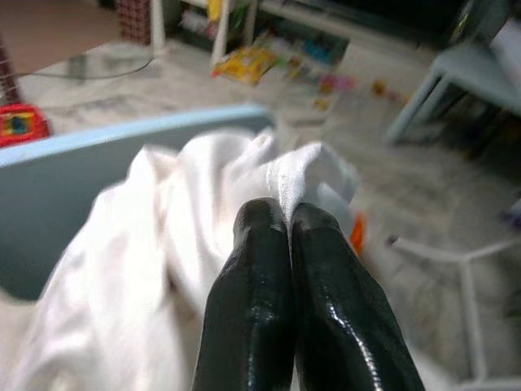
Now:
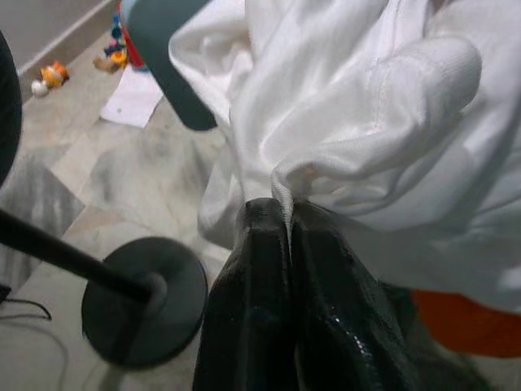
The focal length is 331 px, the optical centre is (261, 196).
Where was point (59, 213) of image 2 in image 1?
out of view
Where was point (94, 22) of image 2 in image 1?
out of view
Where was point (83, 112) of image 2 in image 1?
out of view
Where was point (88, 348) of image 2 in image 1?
out of view
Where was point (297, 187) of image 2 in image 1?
moved
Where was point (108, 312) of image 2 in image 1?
out of view
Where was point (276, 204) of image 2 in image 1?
moved
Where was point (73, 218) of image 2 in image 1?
out of view
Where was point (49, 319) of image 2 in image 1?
out of view
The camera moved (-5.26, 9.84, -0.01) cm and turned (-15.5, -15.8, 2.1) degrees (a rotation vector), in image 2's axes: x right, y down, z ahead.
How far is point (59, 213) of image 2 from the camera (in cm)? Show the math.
Same point in image 1: out of view, so can't triangulate
Depth: about 92.0 cm
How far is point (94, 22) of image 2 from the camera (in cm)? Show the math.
Same point in image 1: out of view, so can't triangulate
Depth: about 120.0 cm
